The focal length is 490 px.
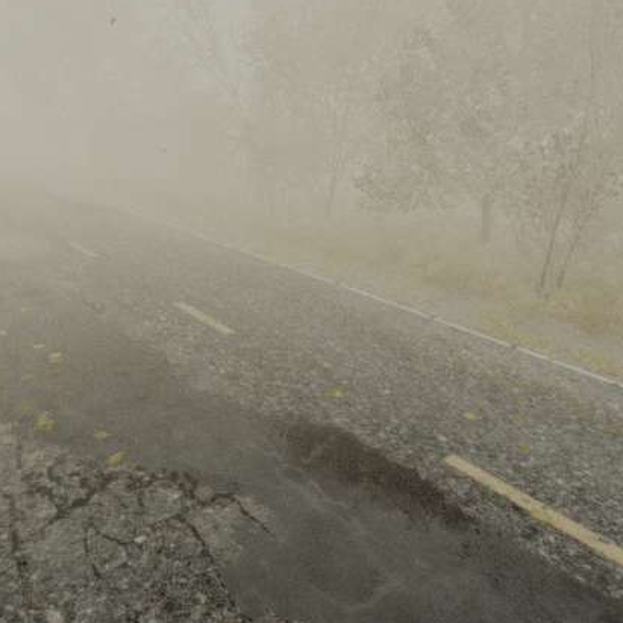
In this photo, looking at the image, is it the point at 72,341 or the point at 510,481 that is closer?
the point at 510,481

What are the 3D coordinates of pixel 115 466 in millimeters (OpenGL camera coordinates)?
(-1629, -1272, -4150)

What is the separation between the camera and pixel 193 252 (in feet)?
37.3

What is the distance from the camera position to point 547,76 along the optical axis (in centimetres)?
1489

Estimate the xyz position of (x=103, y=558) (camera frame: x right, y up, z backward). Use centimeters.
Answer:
(-136, -161, -332)

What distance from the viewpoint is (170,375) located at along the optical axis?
562 cm

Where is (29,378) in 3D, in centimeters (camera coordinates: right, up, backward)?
(-308, -71, -537)

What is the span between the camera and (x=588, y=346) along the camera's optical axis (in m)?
8.46

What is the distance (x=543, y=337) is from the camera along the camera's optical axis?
8.70 m

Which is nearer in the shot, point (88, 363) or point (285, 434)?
point (285, 434)

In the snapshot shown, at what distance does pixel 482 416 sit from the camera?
5348mm

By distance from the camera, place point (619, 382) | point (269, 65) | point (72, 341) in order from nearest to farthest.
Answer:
point (72, 341)
point (619, 382)
point (269, 65)

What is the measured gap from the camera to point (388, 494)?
4.04m

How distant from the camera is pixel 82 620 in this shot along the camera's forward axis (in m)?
2.94

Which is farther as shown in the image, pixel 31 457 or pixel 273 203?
pixel 273 203

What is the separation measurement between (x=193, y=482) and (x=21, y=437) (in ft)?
5.59

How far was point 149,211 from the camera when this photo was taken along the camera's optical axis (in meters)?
18.0

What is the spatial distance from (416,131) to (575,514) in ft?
37.6

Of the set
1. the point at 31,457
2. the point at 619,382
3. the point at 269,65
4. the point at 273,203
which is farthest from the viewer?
the point at 273,203

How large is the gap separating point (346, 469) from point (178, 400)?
1.92 metres

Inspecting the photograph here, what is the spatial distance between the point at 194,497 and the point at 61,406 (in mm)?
1952

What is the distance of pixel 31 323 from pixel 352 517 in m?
5.28

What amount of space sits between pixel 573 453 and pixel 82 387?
16.5 feet
